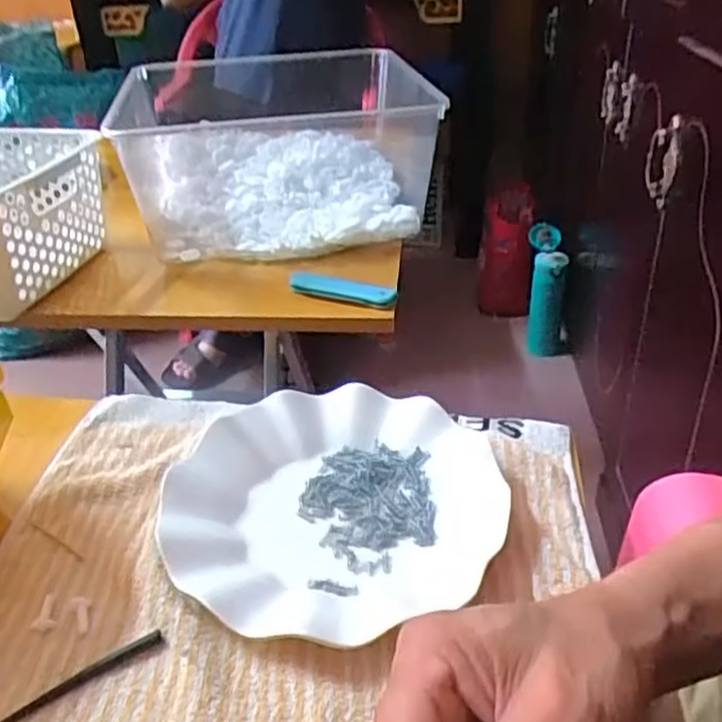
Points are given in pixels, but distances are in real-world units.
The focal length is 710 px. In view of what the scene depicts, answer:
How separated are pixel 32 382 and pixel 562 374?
1.119 m

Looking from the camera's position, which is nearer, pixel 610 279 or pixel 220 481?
pixel 220 481

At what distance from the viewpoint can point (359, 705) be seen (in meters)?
0.305

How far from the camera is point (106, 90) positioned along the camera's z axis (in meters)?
1.439

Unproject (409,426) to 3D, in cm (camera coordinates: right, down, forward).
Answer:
(3.0, 4.0, 43.8)

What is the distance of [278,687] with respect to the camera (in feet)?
1.028

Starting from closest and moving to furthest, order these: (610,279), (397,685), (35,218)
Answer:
1. (397,685)
2. (35,218)
3. (610,279)

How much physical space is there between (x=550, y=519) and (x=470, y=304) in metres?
1.296

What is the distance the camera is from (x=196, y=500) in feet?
1.294

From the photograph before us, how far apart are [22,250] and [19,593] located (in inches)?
13.30

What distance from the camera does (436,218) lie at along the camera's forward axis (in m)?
1.962

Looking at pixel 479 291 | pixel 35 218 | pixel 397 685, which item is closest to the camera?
pixel 397 685

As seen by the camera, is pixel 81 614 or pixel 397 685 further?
pixel 81 614

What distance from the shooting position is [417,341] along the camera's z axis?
5.448ft

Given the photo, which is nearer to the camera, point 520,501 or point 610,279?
point 520,501

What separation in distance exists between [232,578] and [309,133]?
60.1 cm

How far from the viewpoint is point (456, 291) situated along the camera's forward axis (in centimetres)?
168.2

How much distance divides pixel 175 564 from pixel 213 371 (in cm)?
103.7

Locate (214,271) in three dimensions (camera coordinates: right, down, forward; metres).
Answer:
(-0.143, -0.088, 0.695)

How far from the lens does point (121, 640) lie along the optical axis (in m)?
0.340

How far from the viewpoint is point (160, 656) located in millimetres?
330

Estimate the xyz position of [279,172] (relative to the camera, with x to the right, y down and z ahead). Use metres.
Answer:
(-0.090, -0.208, 0.787)

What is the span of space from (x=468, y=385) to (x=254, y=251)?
0.895 meters
